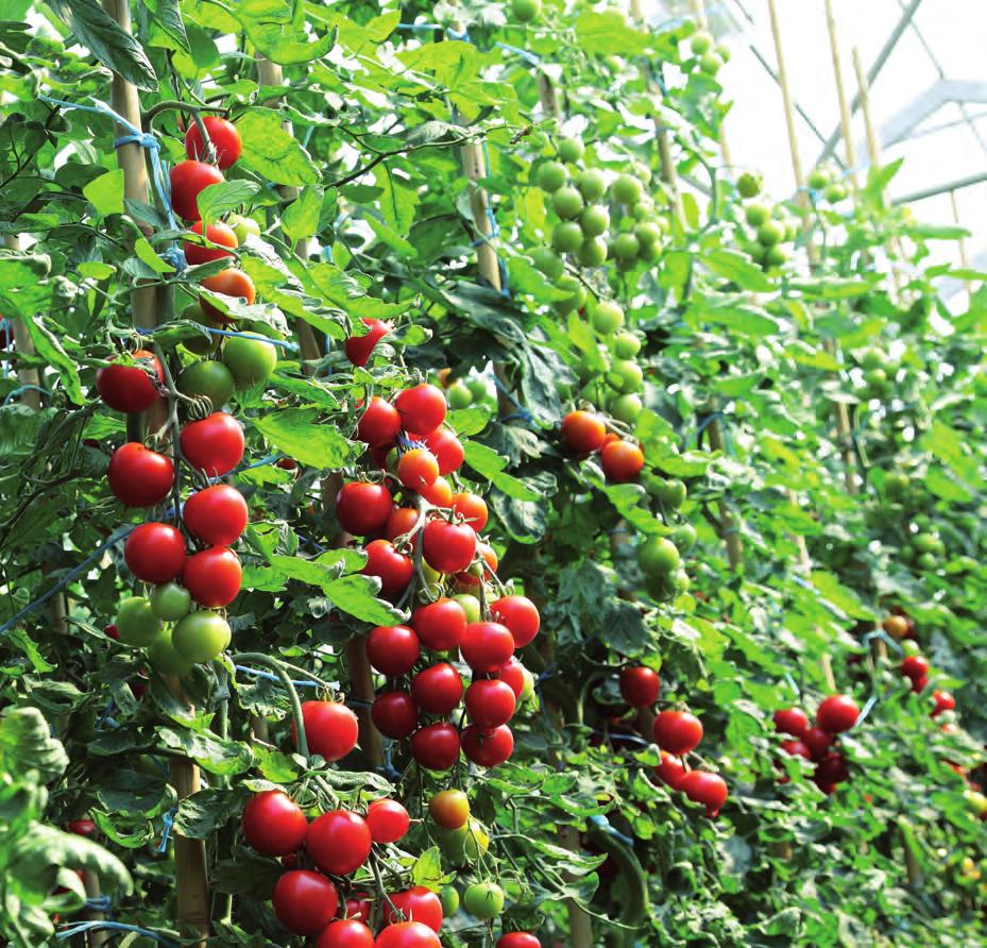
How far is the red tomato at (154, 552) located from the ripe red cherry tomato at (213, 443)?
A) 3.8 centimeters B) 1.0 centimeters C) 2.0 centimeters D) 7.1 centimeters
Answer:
D)
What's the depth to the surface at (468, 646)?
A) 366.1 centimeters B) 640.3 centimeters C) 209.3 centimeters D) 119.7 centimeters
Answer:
D)
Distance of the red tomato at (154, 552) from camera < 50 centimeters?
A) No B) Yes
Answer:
A)
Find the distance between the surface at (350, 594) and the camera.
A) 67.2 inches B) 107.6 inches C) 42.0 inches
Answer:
C)
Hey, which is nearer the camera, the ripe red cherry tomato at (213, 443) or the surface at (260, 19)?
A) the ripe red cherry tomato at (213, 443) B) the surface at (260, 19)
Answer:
A)
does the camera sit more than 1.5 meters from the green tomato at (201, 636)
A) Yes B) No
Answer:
B)
